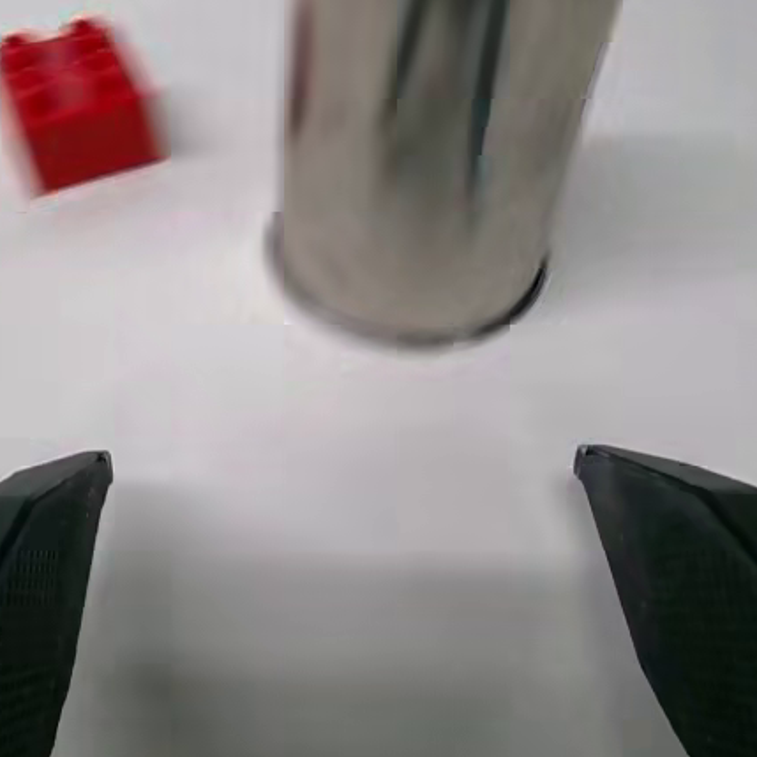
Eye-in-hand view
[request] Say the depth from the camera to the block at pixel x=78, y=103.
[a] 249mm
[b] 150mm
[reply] b
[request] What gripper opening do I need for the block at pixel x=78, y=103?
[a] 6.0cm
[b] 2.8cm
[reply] b
